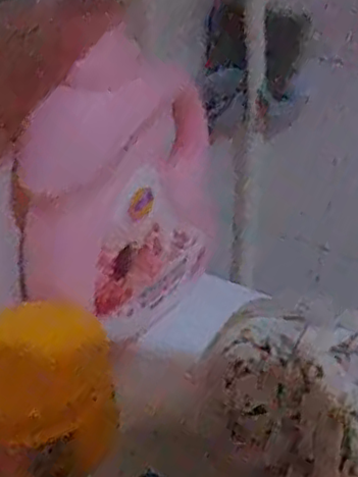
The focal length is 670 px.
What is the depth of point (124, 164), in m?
0.461
